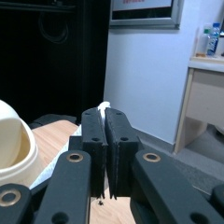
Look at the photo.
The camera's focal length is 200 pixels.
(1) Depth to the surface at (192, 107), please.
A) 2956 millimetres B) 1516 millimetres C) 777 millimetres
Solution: B
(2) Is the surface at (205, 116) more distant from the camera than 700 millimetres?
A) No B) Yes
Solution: B
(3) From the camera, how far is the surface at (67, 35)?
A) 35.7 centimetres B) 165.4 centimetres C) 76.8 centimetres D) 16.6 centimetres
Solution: B
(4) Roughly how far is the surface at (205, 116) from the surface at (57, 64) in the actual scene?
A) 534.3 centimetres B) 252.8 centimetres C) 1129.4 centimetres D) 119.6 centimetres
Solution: D
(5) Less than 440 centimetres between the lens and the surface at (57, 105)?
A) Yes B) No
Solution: A
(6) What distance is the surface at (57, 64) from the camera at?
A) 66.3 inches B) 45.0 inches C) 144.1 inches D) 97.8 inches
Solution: A
